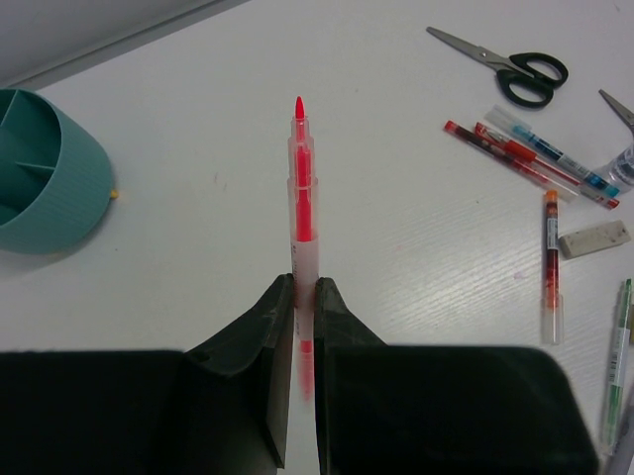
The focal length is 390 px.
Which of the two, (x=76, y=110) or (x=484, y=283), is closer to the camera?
(x=484, y=283)

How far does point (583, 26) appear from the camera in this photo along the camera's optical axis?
1.344ft

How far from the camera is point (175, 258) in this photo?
0.395m

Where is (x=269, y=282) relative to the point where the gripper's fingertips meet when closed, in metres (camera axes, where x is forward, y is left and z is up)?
(0.226, 0.042, -0.022)

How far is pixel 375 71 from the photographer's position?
427mm

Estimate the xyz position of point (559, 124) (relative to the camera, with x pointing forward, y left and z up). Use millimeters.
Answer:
(383, -240, 118)

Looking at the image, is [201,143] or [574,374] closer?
[574,374]

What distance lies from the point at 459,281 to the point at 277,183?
8.00 inches

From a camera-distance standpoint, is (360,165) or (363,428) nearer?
(363,428)

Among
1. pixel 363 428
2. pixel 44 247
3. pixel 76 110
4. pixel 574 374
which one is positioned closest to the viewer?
pixel 363 428

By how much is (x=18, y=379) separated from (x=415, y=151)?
1.298 feet

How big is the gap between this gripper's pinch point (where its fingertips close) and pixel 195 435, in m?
0.105

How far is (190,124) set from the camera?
439 millimetres

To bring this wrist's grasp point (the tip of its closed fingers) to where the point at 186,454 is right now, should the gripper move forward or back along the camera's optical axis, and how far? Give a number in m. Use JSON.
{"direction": "back", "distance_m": 0.107}

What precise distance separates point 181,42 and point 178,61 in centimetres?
3.0

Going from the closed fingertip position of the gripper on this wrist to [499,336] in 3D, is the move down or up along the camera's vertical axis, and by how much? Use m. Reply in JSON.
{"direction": "down", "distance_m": 0.066}

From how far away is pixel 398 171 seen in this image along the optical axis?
39.1cm

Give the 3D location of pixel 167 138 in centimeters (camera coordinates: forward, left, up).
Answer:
(43.8, 17.3, 11.9)

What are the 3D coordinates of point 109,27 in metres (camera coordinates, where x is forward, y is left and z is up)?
(0.514, 0.283, 0.290)

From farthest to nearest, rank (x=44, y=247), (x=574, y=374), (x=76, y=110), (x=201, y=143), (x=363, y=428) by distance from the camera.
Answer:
(x=76, y=110) → (x=201, y=143) → (x=44, y=247) → (x=574, y=374) → (x=363, y=428)

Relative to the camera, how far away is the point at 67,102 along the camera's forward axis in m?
0.471

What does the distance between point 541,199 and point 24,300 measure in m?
0.533

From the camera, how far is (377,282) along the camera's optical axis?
1.188ft

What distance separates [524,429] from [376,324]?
32.9 cm

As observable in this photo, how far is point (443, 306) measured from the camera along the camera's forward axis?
0.349 m

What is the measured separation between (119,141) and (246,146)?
0.155m

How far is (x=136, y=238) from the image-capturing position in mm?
407
